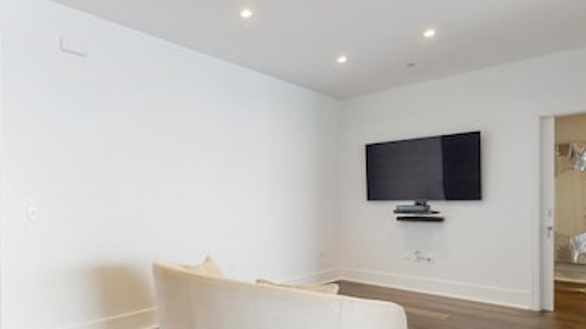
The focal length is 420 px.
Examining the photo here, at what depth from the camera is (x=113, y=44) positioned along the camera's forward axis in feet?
11.7

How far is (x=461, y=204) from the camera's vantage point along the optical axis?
17.9 ft

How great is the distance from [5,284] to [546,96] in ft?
17.8

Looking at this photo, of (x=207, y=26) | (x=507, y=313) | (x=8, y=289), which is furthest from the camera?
(x=507, y=313)

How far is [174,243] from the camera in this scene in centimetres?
394

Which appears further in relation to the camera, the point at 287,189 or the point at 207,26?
the point at 287,189

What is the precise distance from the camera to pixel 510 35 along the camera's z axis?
4.39 m

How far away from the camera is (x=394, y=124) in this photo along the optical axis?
19.8 ft

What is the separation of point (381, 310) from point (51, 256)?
252 centimetres

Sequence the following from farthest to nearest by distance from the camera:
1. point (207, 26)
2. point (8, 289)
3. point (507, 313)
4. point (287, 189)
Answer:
point (287, 189) > point (507, 313) > point (207, 26) > point (8, 289)

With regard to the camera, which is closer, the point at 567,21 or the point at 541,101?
the point at 567,21

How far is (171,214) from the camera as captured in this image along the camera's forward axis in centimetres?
393

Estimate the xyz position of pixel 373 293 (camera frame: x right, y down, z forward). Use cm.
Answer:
(97, 165, 540)

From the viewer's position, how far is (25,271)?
2800 mm

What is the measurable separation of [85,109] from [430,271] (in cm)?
447

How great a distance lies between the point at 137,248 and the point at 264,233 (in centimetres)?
181

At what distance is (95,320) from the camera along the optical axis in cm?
317

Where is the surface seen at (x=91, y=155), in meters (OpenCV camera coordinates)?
(-1.68, -0.07, 3.31)

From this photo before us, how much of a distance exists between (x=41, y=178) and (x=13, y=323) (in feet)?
3.56

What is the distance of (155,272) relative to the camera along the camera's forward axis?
2.35m

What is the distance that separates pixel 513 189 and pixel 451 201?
2.12ft

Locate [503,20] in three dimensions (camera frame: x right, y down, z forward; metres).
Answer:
(1.73, -1.19, 4.05)

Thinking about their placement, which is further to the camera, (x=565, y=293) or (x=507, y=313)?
(x=565, y=293)
